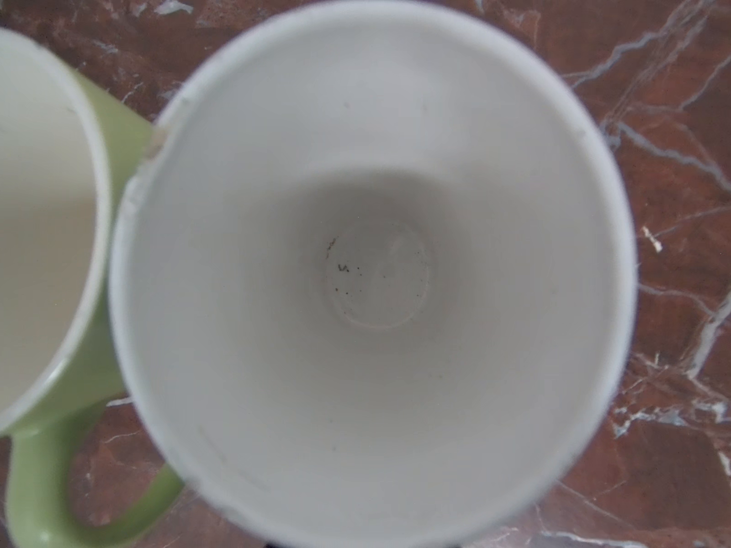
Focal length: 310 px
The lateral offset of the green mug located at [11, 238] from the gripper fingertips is 11 cm to the left.
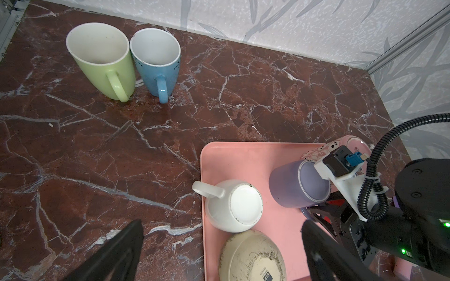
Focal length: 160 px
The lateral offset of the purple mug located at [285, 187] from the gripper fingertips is 12 cm to the right.
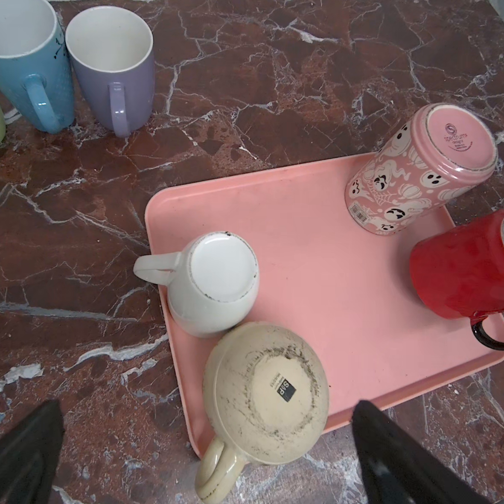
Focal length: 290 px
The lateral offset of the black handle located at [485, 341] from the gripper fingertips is 28 cm to the right.
